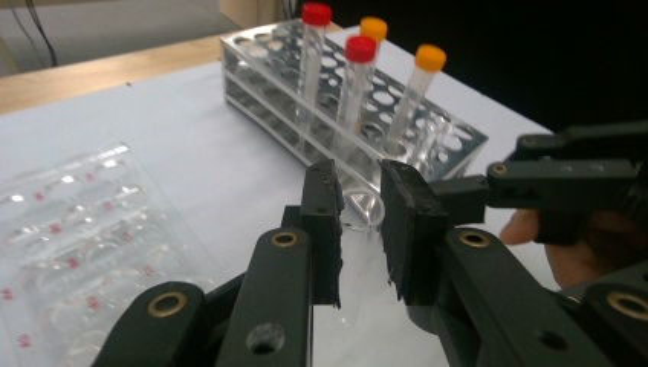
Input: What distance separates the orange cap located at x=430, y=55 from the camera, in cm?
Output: roughly 23.9 cm
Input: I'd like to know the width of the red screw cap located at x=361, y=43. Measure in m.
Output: roughly 0.019 m
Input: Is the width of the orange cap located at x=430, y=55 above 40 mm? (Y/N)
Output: N
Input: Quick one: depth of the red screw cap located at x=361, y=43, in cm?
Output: roughly 21.3 cm
